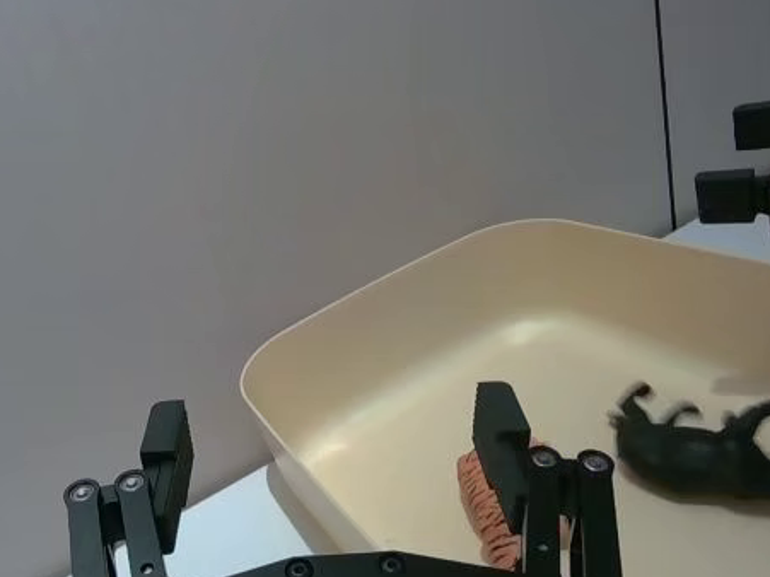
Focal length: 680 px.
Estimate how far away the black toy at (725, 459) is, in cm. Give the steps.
Actual span ~ 4.0 cm
Edge pixels: (720, 499), (732, 413)
Span in pixels = sqrt((732 - 720)**2 + (499 - 413)**2) = 87 px
Distance = focal length * actual span / span in pixels = 680 * 4.0 / 87 = 31.3 cm
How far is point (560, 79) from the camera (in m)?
0.460
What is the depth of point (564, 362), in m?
0.426
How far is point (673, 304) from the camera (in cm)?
37.9
